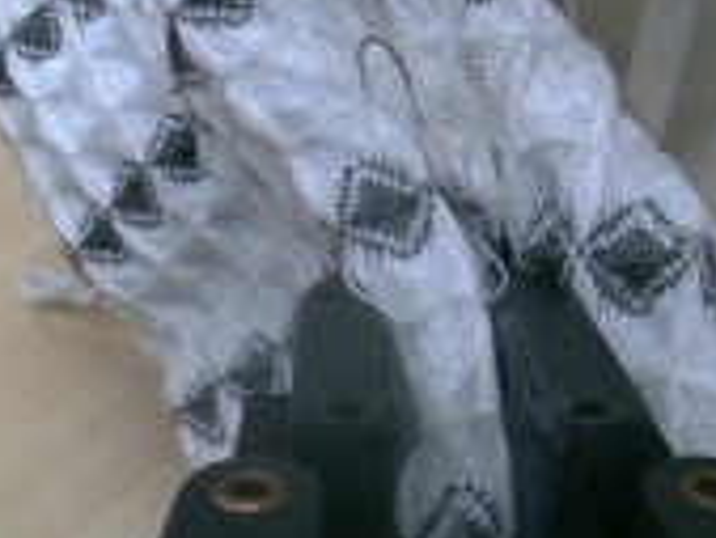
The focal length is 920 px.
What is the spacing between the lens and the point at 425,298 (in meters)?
0.095

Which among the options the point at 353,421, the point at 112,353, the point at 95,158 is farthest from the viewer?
the point at 112,353

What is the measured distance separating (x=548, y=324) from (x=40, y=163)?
0.094 meters

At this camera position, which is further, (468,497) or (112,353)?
(112,353)

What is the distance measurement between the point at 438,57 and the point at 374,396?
0.047 metres

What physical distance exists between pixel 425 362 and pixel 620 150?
0.116 feet

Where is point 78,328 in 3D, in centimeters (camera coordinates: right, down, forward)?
(-6.0, 1.3, 19.5)

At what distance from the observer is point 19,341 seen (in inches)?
7.67

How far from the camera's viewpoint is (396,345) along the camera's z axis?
0.311 feet

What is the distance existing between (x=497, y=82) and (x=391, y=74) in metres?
0.013

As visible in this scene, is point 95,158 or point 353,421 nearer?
point 353,421

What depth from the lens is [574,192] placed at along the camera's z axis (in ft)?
0.336

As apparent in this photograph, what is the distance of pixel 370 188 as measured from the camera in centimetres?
10.1

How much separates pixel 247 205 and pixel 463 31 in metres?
0.041

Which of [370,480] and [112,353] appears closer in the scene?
[370,480]

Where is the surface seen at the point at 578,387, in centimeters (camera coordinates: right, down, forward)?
(2.0, 1.1, 8.2)

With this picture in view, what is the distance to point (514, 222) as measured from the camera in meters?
0.107

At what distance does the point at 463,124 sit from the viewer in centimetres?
11.1

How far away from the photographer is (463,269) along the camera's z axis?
0.097 metres

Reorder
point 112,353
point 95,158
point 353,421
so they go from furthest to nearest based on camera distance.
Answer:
1. point 112,353
2. point 95,158
3. point 353,421

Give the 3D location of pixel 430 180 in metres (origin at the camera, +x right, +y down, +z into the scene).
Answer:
(0.008, -0.010, 0.104)

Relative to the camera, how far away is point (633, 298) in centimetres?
9.7
